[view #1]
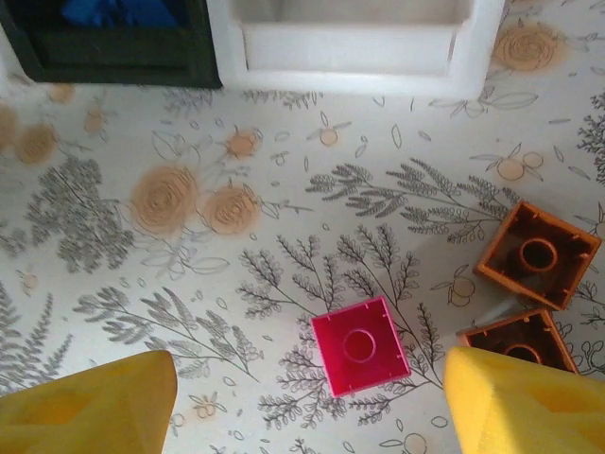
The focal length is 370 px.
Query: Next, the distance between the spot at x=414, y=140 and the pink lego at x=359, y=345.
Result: approx. 10.4 cm
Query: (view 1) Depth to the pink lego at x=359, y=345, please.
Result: approx. 15.1 cm
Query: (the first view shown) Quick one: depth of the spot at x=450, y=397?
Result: approx. 9.1 cm
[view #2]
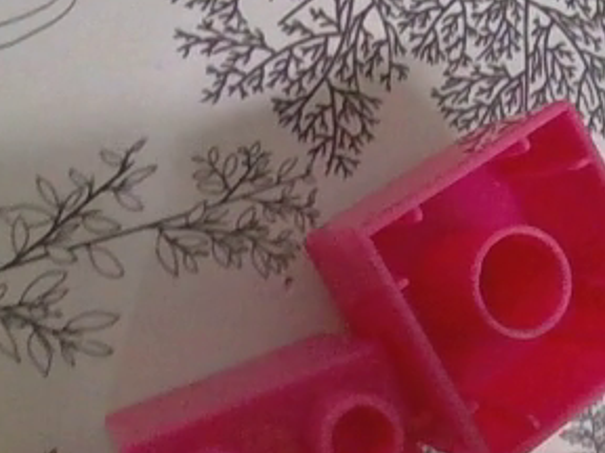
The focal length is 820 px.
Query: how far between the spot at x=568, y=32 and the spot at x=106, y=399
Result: approx. 8.6 cm
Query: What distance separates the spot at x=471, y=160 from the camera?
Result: approx. 9.5 cm
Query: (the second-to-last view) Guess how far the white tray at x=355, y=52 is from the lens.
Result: approx. 15.9 cm
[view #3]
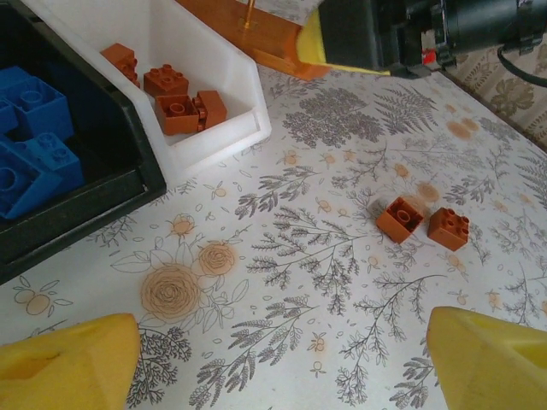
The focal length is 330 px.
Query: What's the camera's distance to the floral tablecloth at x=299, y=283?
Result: approx. 26.3 cm
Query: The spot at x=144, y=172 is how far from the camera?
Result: approx. 22.8 cm
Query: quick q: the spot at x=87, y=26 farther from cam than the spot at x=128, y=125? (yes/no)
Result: yes
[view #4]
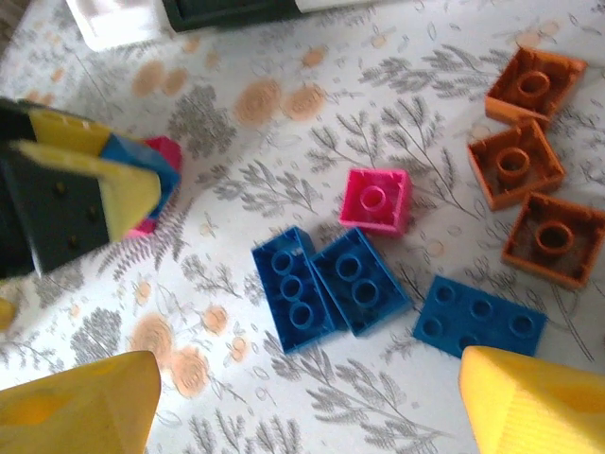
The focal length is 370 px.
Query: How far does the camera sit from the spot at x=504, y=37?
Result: approx. 21.1 cm
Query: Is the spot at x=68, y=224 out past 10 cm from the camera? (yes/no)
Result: yes
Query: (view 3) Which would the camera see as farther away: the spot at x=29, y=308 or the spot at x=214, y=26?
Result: the spot at x=214, y=26
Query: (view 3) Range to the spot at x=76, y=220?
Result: approx. 20.3 cm
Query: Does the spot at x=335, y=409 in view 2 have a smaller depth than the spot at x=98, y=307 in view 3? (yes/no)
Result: yes
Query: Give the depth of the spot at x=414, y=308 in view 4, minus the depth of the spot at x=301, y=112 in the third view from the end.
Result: 7.9 cm
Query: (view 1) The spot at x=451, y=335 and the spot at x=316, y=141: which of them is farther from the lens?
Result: the spot at x=316, y=141
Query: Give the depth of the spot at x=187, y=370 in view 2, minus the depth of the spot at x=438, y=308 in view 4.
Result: -6.3 cm
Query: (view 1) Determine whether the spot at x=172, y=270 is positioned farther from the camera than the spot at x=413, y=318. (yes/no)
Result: yes
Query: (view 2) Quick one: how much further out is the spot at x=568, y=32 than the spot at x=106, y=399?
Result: approx. 2.5 cm
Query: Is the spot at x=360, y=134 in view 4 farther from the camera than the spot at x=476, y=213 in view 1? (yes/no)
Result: yes
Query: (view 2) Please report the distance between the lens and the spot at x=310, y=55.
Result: approx. 11.3 cm
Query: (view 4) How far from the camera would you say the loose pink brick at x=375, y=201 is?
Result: approx. 20.1 cm
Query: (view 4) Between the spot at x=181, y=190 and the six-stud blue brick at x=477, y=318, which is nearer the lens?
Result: the six-stud blue brick at x=477, y=318
